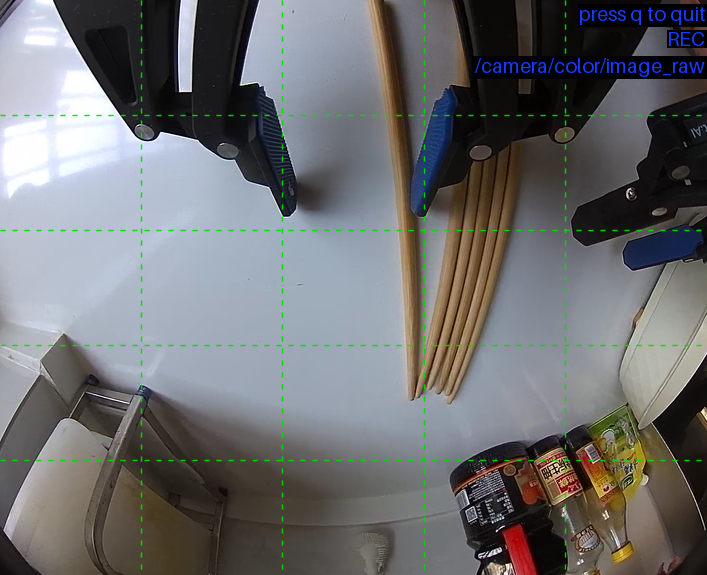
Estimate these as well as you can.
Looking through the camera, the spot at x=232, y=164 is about 4.5 inches away.
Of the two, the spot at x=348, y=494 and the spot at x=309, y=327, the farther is the spot at x=348, y=494.
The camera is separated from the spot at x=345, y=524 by 10.6 inches.
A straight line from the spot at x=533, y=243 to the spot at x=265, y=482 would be 13.6 inches long.
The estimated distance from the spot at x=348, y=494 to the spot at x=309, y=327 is 10.7 inches.
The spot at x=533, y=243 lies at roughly 5.6 inches from the camera.
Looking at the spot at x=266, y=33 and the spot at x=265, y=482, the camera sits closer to the spot at x=266, y=33.
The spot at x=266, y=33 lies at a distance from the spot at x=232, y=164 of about 2.5 inches.
